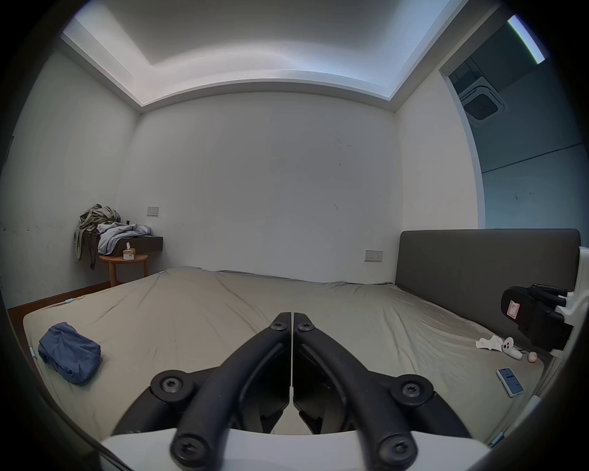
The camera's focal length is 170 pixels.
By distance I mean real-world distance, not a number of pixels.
Q: How far is point <409, 189> located from point <388, 117>?
A: Around 0.89 m, point to point.
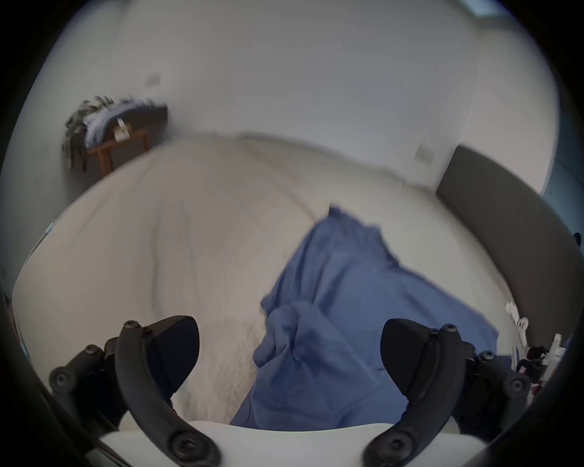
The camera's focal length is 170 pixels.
Q: How far is point <381, 300> located from point <154, 211>?
A: Around 0.56 m, point to point.
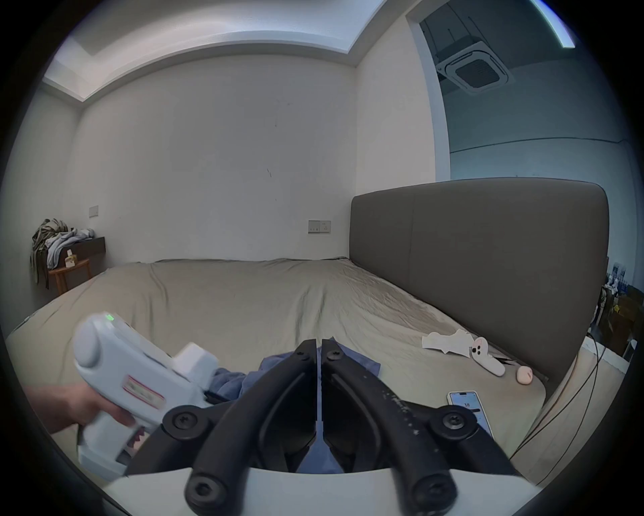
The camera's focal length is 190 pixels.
Q: How far is point <415, 314> located from point <414, 195>?
A: Around 0.50 m, point to point.
